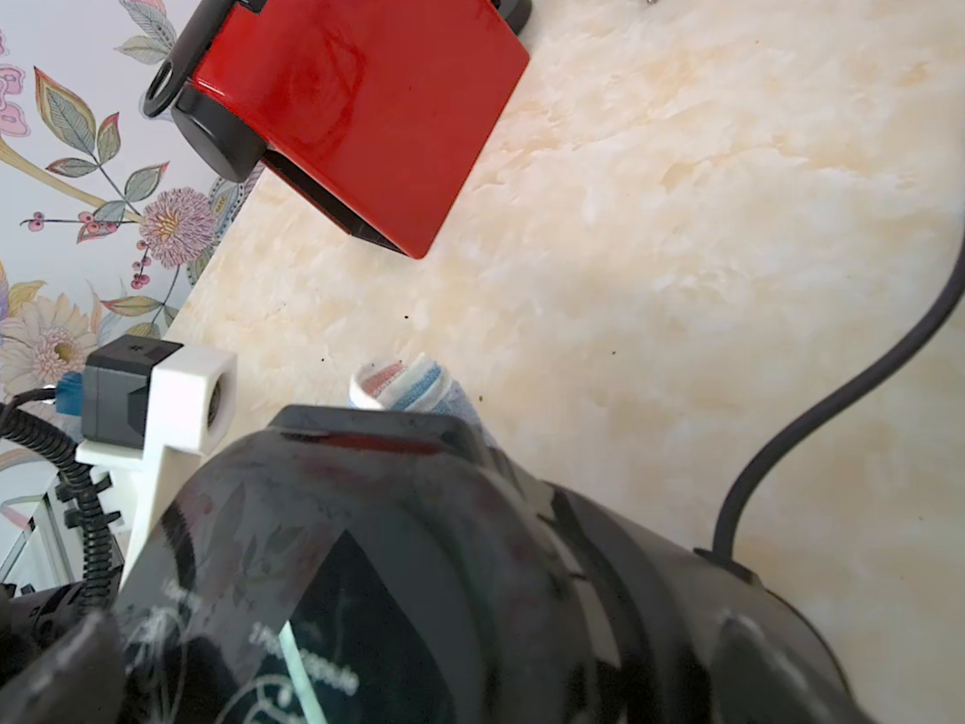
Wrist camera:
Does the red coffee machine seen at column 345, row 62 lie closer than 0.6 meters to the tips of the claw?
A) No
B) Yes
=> B
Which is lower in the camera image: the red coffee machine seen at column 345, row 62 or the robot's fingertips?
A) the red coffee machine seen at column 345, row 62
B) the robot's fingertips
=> B
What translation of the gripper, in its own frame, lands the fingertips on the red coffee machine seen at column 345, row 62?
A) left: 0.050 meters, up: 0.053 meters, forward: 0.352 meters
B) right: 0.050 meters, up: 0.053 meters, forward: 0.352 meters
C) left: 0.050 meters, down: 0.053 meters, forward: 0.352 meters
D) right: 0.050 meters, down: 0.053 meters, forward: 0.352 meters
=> A
